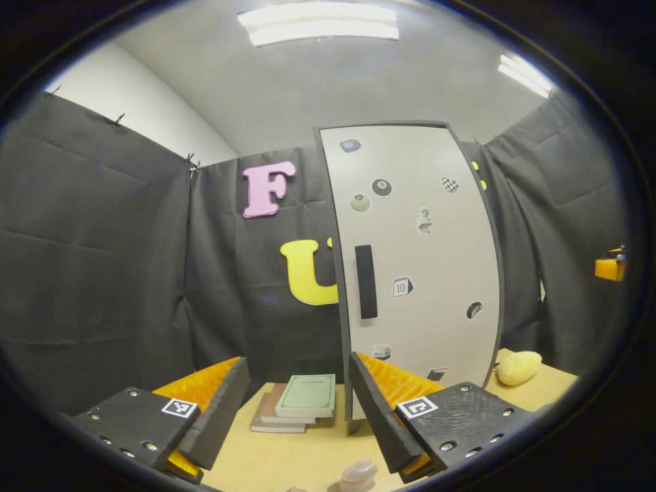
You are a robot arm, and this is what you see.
How much distance separates the camera from the spot at [188, 186]?
112.3 cm
At what distance from the camera does the grey cabinet at [416, 260] appear?
43.8 cm
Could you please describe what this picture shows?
A fisheye view from a gripper shows a pale, sticker-covered cabinet door with a dark handle, along with a few items on a wooden table, in front of black curtains with large colourful letters.
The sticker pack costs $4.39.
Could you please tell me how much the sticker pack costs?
The sticker pack costs $4.39.
How much is the distance from the spot at [188, 186] to the grey cabinet at [416, 260]?
134.6 cm
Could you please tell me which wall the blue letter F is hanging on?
The letter F is pink, on the black-draped back wall.
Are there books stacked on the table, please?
Yes, there is a small stack of books on the table.
Distance from the spot at [219, 303] to the spot at [340, 256]?
78.4 cm
